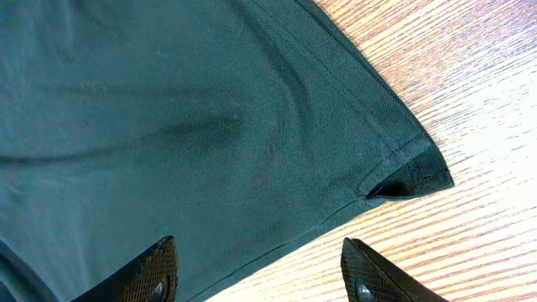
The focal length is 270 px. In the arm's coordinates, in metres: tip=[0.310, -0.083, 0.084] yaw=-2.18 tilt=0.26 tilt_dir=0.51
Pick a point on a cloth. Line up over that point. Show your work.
Cloth: pixel (207, 127)
Spot straight below the gripper: (299, 159)
Offset right in the picture ≈ -0.066 m
Offset up in the picture ≈ 0.018 m
Picture right, in the arm's axes = (cos(yaw), sin(yaw)) = (cos(-2.18), sin(-2.18)) = (-0.572, -0.820)
Picture up, in the arm's axes = (-sin(yaw), cos(yaw)) = (0.820, -0.572)
Move = offset right × picture right + offset up × picture up = -0.066 × (-0.572, -0.820) + 0.018 × (0.820, -0.572) = (0.053, 0.044) m
New position = tip + move = (0.310, -0.083) + (0.053, 0.044) = (0.363, -0.039) m
Length of the move = √(0.053² + 0.044²) = 0.069 m
Lined up already (within 0.02 m)? 0.069 ≥ 0.02, so no
